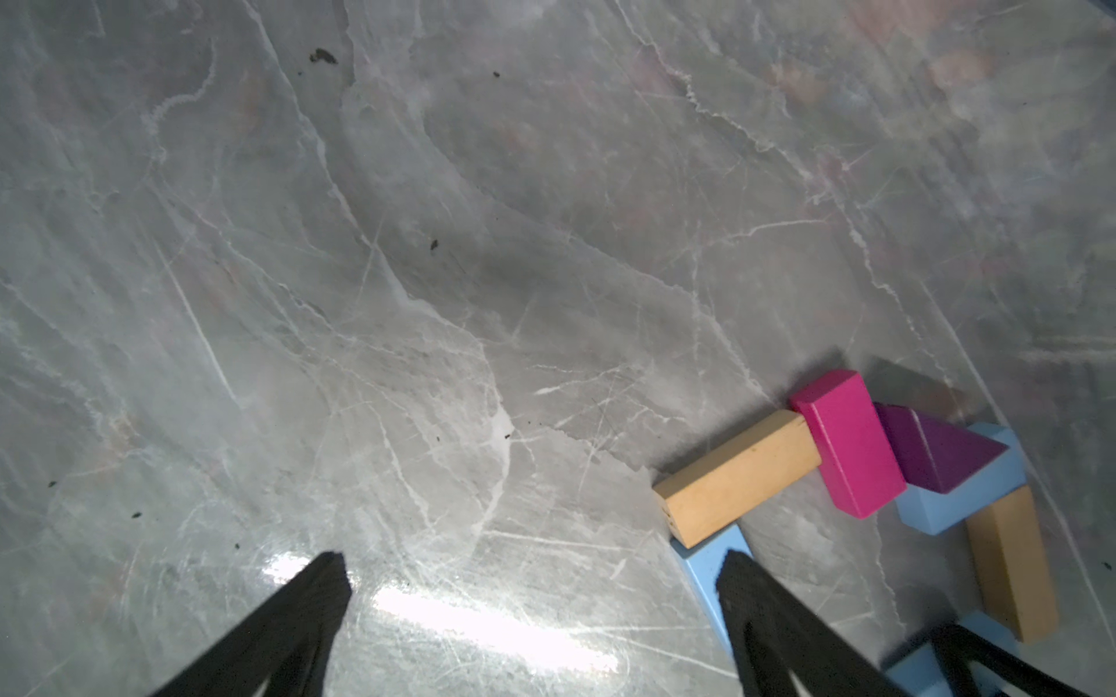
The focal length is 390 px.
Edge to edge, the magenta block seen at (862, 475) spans 1.2 inches.
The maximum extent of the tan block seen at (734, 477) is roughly 3.0 inches.
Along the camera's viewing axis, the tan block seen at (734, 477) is 6.9 inches out.
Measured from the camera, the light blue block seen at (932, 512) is 7.5 inches away.
